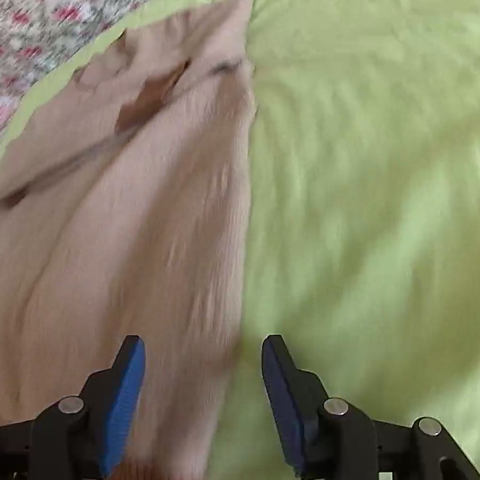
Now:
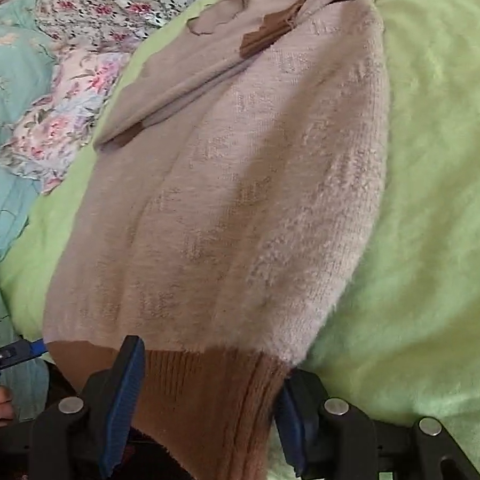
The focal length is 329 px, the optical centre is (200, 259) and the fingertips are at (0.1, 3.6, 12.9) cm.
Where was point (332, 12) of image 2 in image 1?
[208, 89]
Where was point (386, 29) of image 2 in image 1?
[256, 121]
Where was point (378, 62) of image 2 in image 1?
[241, 168]
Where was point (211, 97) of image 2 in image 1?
[87, 174]
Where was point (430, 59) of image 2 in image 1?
[292, 171]
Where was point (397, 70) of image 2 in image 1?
[259, 178]
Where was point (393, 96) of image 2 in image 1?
[251, 214]
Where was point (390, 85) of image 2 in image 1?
[250, 198]
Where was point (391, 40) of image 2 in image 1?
[260, 136]
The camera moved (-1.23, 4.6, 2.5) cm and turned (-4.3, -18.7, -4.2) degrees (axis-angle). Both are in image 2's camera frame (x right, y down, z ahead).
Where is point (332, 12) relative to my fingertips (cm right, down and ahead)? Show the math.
Match in image 1: (208, 89)
Lens distortion: too large to triangulate
Depth: about 19.1 cm
Right of the camera: about 10.5 cm
Down from the camera: about -19.7 cm
From the fingertips = (right, down, depth) - fingertips = (10.5, -19.7, 19.1) - (0.1, 3.6, 12.9) = (10.4, -23.3, 6.2) cm
Would the fingertips close on that exact spot? no
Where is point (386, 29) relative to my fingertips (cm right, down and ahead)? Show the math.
Match in image 1: (256, 121)
Lens distortion: too large to triangulate
Depth: about 15.0 cm
Right of the camera: about 12.2 cm
Down from the camera: about -15.1 cm
From the fingertips = (right, down, depth) - fingertips = (12.2, -15.1, 15.0) - (0.1, 3.6, 12.9) = (12.1, -18.7, 2.1) cm
Would the fingertips close on that exact spot? no
